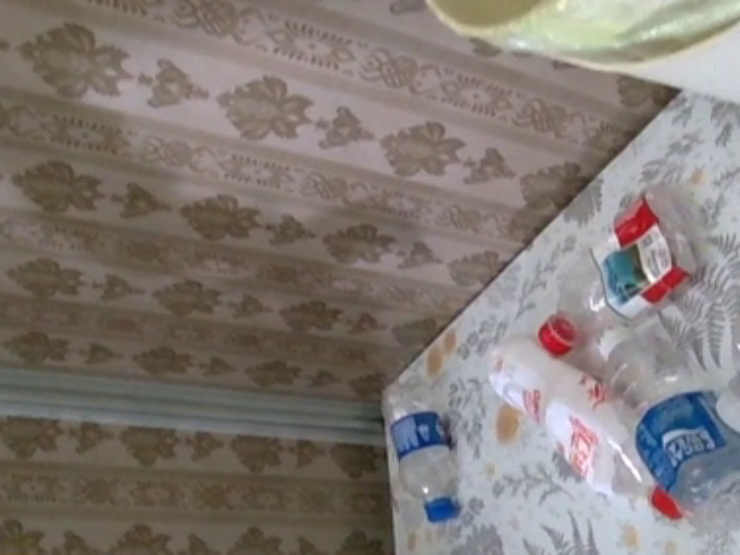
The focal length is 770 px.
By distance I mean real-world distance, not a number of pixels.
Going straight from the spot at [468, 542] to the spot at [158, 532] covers 0.370 m.
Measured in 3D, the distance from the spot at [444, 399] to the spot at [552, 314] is 0.259 m.
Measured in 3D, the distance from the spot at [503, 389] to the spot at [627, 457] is 0.165 m.
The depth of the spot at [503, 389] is 0.679 m.
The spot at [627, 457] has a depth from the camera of 0.530 m.
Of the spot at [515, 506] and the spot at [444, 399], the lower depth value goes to the spot at [515, 506].
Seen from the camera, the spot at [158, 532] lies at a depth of 0.900 m.
